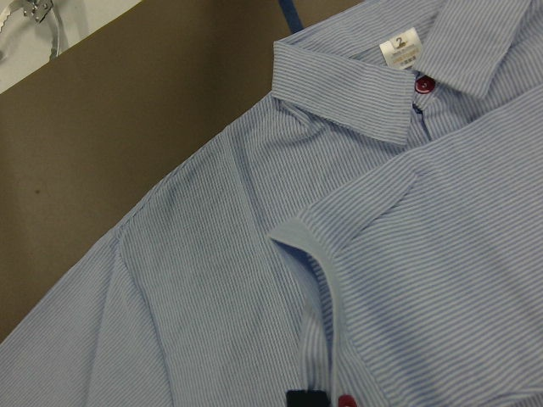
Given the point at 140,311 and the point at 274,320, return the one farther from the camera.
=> the point at 140,311
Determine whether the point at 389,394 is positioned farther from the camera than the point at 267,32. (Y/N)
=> N
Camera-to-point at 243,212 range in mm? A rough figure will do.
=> about 297 mm
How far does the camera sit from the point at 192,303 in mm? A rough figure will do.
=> about 302 mm
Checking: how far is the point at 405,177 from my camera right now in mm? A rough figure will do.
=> about 262 mm
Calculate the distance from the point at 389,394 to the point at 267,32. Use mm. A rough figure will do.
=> about 268 mm
